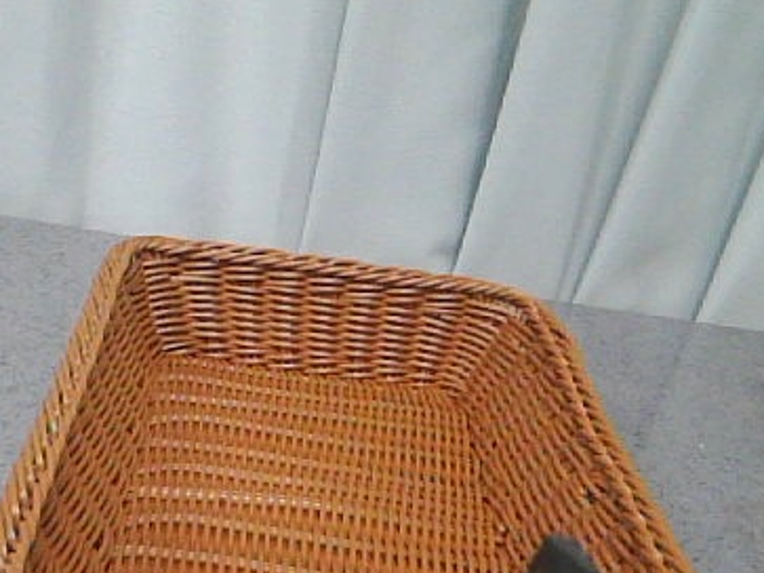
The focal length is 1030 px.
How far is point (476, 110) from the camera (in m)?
0.704
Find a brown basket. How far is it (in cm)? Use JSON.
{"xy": [293, 477], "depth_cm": 48.5}
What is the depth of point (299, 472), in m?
0.490
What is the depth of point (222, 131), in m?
0.722
